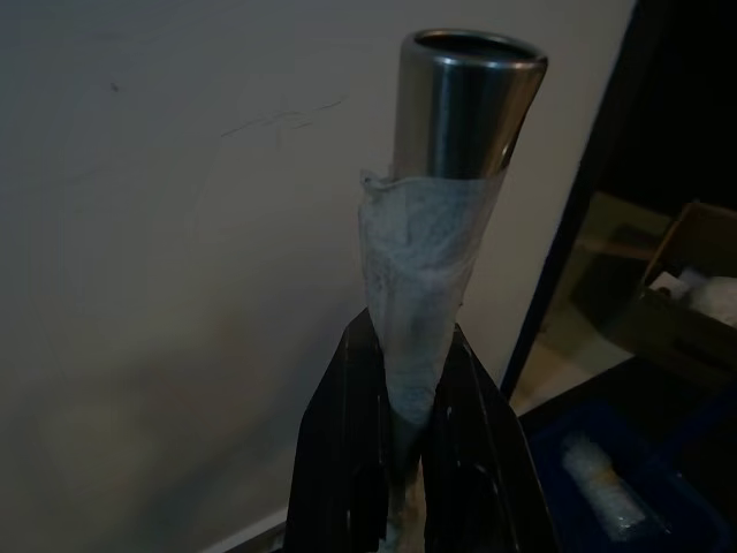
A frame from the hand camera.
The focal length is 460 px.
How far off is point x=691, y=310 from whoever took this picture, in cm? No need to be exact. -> 81 centimetres
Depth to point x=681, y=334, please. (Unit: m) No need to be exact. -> 0.83 metres
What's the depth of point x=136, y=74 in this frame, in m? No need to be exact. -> 0.19 metres
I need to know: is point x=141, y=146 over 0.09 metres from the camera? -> yes
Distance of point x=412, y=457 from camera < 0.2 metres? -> yes
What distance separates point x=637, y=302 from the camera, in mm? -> 848 millimetres
